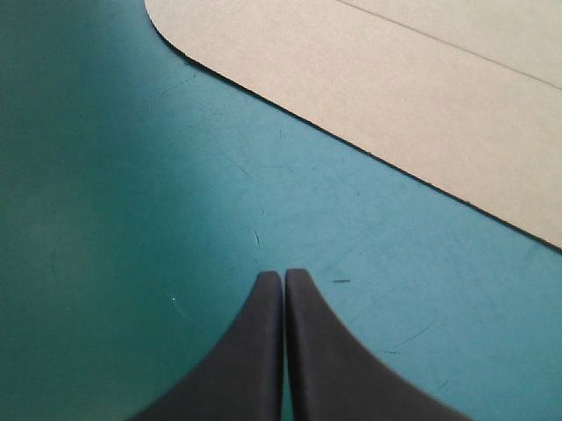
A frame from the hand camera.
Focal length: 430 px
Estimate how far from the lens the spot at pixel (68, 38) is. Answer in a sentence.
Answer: The z-distance from the camera to the spot at pixel (68, 38) is 29.4 cm.
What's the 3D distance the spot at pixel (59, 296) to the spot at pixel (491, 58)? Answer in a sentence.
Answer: The estimated distance from the spot at pixel (491, 58) to the spot at pixel (59, 296) is 27.7 cm.
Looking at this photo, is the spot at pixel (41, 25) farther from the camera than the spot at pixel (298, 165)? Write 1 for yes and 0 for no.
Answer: 1
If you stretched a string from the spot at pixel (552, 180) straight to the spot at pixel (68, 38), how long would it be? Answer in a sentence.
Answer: The distance of the spot at pixel (552, 180) from the spot at pixel (68, 38) is about 30.6 cm.
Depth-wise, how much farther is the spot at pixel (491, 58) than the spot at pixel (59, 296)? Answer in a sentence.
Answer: How much farther the spot at pixel (491, 58) is than the spot at pixel (59, 296) from the camera: 4.6 cm.
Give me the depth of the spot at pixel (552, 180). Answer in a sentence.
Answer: The depth of the spot at pixel (552, 180) is 22.8 cm.
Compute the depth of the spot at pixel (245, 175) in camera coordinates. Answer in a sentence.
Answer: The distance from the camera to the spot at pixel (245, 175) comes out to 24.2 cm.
